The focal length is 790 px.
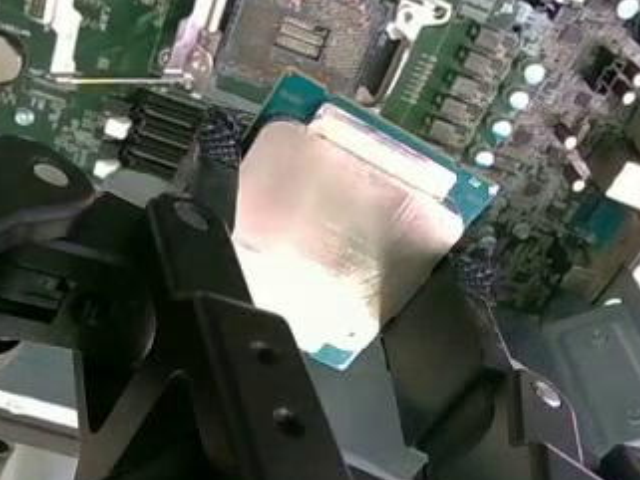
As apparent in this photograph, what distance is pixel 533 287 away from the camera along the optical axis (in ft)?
1.278

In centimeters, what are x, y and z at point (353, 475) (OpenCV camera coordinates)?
(0.4, 2.6, 8.6)

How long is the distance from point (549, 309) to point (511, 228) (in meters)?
0.045

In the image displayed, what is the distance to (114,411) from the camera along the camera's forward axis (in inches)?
3.94

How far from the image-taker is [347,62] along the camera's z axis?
32.5 centimetres

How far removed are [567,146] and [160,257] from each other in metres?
0.275

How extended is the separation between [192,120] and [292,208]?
0.201 meters

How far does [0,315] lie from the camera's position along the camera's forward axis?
3.98 inches

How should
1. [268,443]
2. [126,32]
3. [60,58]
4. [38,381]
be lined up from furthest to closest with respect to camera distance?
1. [126,32]
2. [60,58]
3. [38,381]
4. [268,443]

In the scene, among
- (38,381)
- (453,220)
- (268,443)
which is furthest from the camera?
(38,381)

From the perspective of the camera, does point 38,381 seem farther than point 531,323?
No

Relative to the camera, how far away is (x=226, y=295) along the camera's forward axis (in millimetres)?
96

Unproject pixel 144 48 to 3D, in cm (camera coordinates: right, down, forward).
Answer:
(-7.1, -7.7, 32.1)

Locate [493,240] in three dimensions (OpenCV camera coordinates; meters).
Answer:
(0.079, 0.000, 0.369)

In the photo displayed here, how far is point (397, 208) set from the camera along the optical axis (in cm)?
14.7

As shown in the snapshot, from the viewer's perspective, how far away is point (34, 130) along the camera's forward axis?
1.110 ft

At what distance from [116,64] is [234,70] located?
0.159ft

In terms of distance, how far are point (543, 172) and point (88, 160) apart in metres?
0.200

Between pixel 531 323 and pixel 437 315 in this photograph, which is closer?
pixel 437 315

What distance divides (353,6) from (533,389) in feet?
0.733

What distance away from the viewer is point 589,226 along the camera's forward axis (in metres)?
0.369

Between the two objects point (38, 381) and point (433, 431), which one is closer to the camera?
point (433, 431)

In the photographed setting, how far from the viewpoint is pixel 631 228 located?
0.351 m
